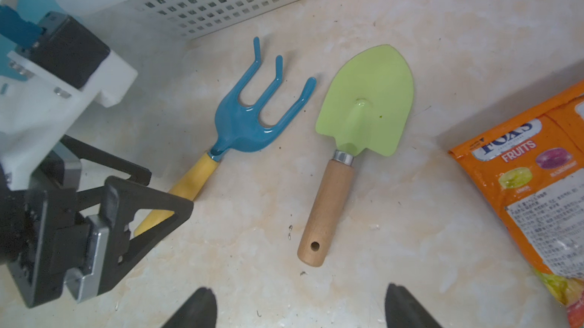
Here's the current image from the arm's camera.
(1) In a pixel editor, which arrow, left or right, would you hold to drag a marker placed on the green trowel @ (365, 106) over to the orange snack packet @ (570, 180)?
Solution: Right.
(2) If the image were displayed upside down on a monitor, which of the green trowel @ (365, 106) or the orange snack packet @ (570, 180) would a viewer see further down the screen?
Solution: The green trowel.
(3) If a divider were set up midway between the green trowel @ (365, 106) and the orange snack packet @ (570, 180), which compartment would the orange snack packet @ (570, 180) end up in, from the camera's view: left or right?
Solution: Right.
